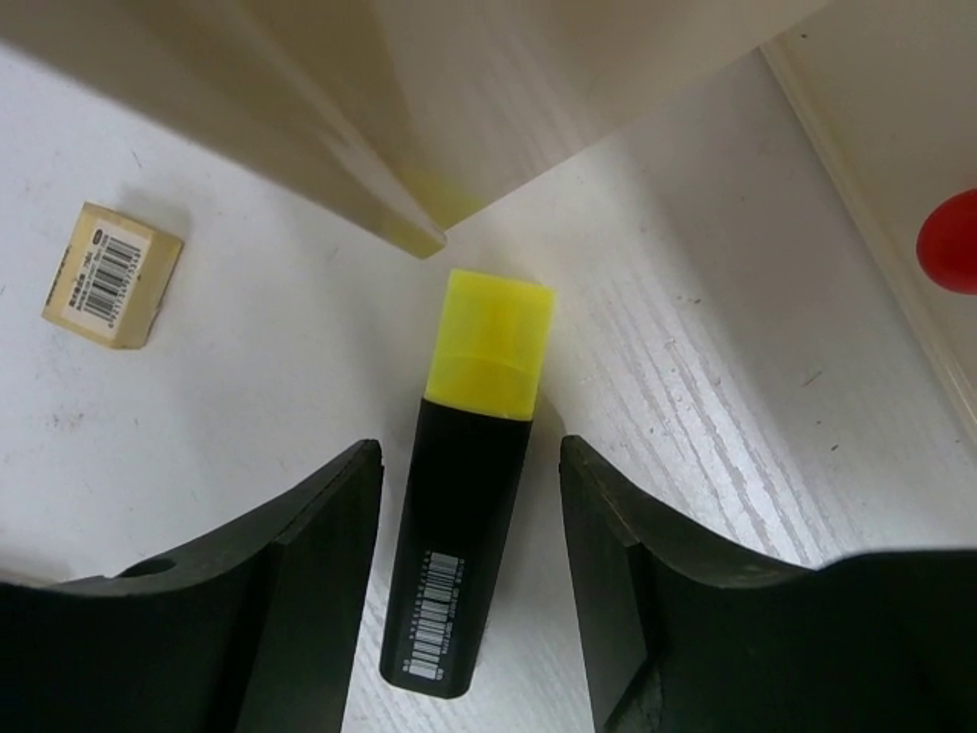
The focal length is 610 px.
Measured from the fingertips, the yellow cap at <486, 367> is 2.2 cm away.
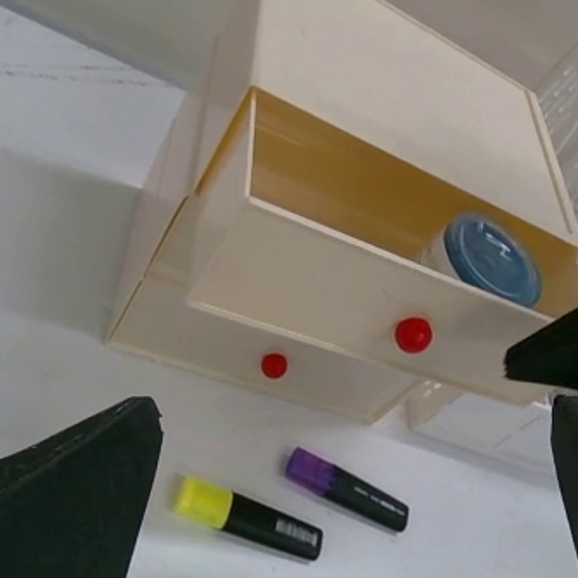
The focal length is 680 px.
Measured from the fingertips, the drawer at <158, 326> is 34.1 cm away.
